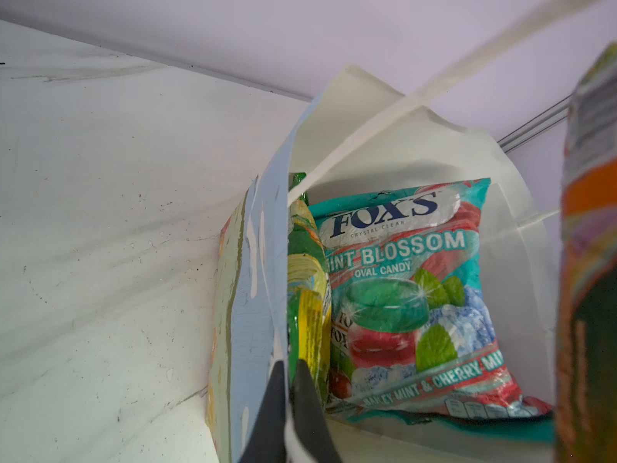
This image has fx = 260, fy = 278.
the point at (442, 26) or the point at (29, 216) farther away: point at (442, 26)
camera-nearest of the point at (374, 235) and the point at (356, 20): point at (374, 235)
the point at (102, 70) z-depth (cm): 34.9
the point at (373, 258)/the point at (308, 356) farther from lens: point at (373, 258)
